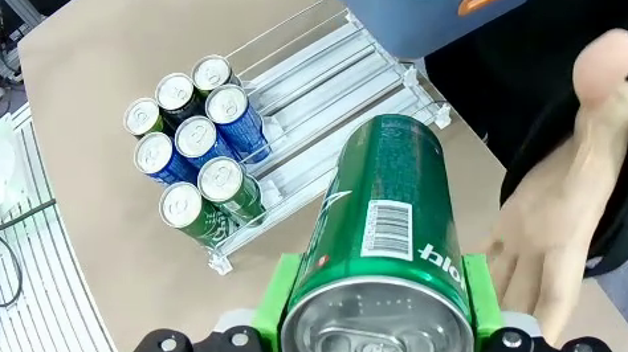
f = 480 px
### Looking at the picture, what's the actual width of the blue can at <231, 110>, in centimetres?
Roughly 5.0cm

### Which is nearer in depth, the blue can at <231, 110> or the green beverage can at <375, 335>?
The green beverage can

